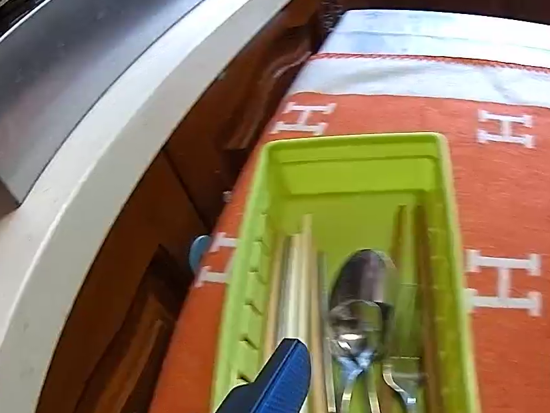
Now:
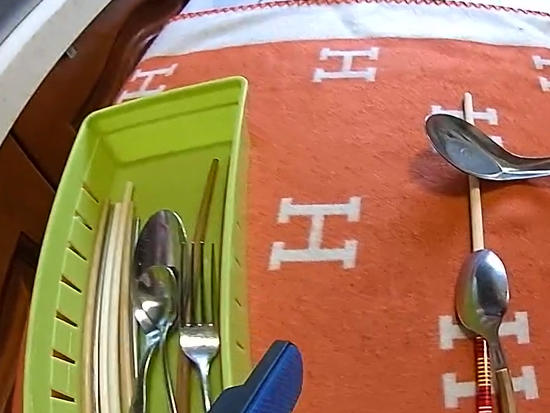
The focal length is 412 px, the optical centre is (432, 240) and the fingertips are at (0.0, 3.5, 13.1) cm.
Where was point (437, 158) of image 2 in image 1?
out of view
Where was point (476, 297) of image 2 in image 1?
out of view
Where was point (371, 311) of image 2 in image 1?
out of view
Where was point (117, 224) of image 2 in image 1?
[298, 254]
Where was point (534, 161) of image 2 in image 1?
out of view
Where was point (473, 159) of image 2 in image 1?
out of view
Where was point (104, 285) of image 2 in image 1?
[286, 311]
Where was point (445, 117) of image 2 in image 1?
out of view
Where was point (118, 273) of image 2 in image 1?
[304, 302]
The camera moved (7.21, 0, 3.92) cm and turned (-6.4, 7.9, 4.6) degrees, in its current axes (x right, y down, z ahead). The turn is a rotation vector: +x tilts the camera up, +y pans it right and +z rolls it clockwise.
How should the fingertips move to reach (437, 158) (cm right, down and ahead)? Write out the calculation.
Same point in image 1: out of view, so can't triangulate
Estimated depth ≈ 24.9 cm
Right of the camera = (x - centre x) × depth / focal length = (437 - 432) × 24.9 / 412 = 0.3 cm
Down from the camera = (y - centre y) × depth / focal length = (158 - 240) × 24.9 / 412 = -5.0 cm
Offset = (right, down, depth) - fingertips = (0.3, -5.0, 24.9) - (0.0, 3.5, 13.1) = (0.3, -8.5, 11.8) cm
Would the fingertips close on that exact spot? no
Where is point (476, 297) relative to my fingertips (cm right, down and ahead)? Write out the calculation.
Same point in image 1: out of view, so can't triangulate
Estimated depth ≈ 19.5 cm
Right of the camera = (x - centre x) × depth / focal length = (476 - 432) × 19.5 / 412 = 2.1 cm
Down from the camera = (y - centre y) × depth / focal length = (297 - 240) × 19.5 / 412 = 2.7 cm
Offset = (right, down, depth) - fingertips = (2.1, 2.7, 19.5) - (0.0, 3.5, 13.1) = (2.1, -0.8, 6.4) cm
Would the fingertips close on that exact spot? no
